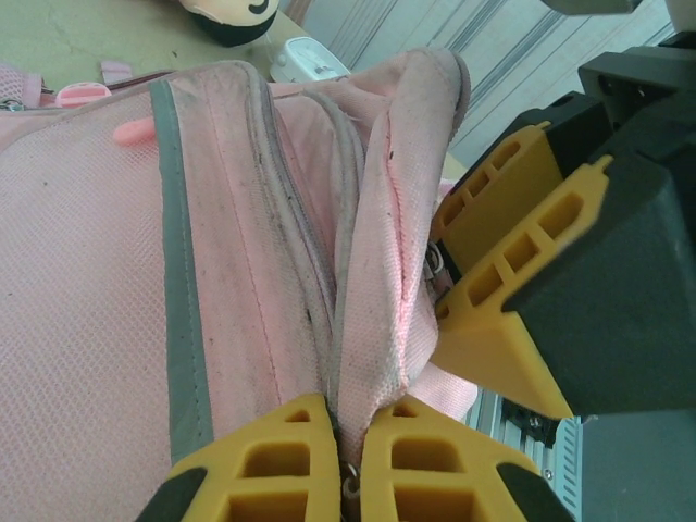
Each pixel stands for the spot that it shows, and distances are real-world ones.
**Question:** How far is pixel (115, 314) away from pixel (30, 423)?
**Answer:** 43 mm

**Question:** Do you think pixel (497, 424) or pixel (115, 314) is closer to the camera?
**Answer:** pixel (115, 314)

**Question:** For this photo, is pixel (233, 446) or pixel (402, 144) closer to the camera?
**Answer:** pixel (233, 446)

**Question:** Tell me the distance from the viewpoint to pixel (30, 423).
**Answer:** 141 mm

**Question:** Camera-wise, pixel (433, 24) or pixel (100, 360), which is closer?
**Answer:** pixel (100, 360)

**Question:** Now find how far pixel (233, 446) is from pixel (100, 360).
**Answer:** 109 mm

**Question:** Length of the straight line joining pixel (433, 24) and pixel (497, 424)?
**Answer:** 531 mm

